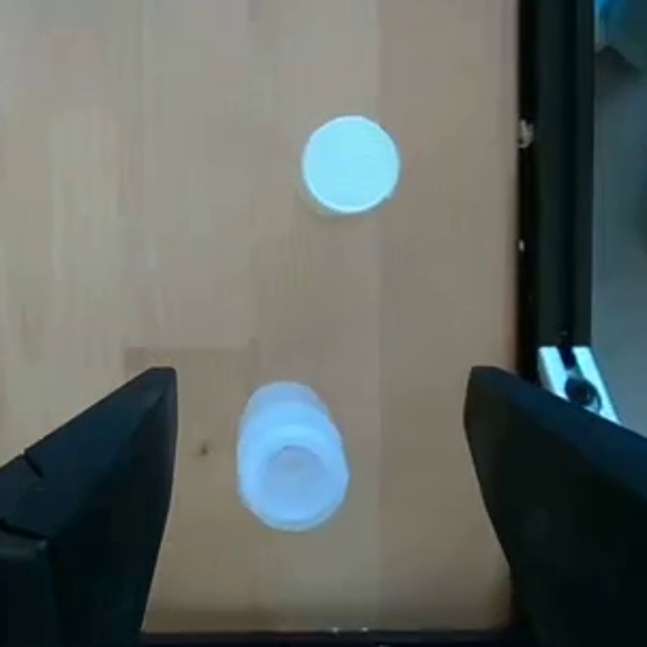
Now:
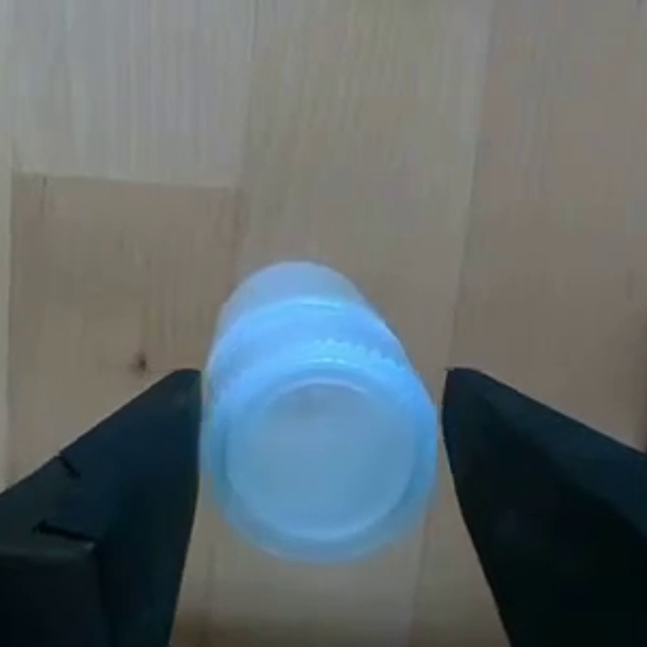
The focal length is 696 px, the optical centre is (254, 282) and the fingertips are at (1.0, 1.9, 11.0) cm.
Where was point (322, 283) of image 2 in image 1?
[295, 393]
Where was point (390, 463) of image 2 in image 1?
[327, 488]
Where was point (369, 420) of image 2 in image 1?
[318, 467]
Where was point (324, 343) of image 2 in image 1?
[294, 433]
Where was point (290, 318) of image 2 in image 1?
[277, 413]
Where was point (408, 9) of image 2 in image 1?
[333, 243]
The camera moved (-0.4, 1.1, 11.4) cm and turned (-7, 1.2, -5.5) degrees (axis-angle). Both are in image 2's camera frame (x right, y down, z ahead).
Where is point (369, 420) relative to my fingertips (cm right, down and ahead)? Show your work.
Match in image 1: (318, 467)
Lens distortion: small
With the camera's turn undone = (318, 467) rotated by (7, -1.2, 5.5) degrees = (288, 383)
Shift in x = 288 − 369 = -81 px
Pixels from centre = 288 − 254 = 34 px
Depth = (focal length × move right − pixels from centre × move ahead) ÷ shift = (696 × (-0.4) − 34 × 11.4) ÷ (-81) = (-278.4 − 387.6) ÷ (-81) = -666 ÷ (-81) = 8.2 cm
Right of the camera = (x − centre x) × depth ÷ focal length = (369 − 254) × 8.2 ÷ 696 = 1.4 cm
Down from the camera = (y − centre y) × depth ÷ focal length = (420 − 282) × 8.2 ÷ 696 = 1.6 cm
Offset = (right, down, depth) − fingertips = (1.4, 1.6, 8.2) − (1.0, 1.9, 11.0) = (0.4, -0.3, -2.8) cm
Between the fingers? maybe
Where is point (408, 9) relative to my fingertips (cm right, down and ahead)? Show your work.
Match in image 1: (333, 243)
Lens distortion: small
With the camera's turn undone = (333, 243) rotated by (7, -1.2, 5.5) degrees = (327, 164)
Shift in y = 164 − 9 = 155 px
Pixels from centre = 164 − 282 = -118 px
Depth = (focal length × move down − pixels from centre × move ahead) ÷ shift = (696 × 1.1 − (-118) × 11.4) ÷ 155 = (765.6 − (-1345.2)) ÷ 155 = 2110.8 ÷ 155 = 13.6 cm
Right of the camera = (x − centre x) × depth ÷ focal length = (408 − 254) × 13.6 ÷ 696 = 3.0 cm
Down from the camera = (y − centre y) × depth ÷ focal length = (9 − 282) × 13.6 ÷ 696 = -5.3 cm
Offset = (right, down, depth) − fingertips = (3.0, -5.3, 13.6) − (1.0, 1.9, 11.0) = (2.0, -7.2, 2.6) cm
Between the fingers? no
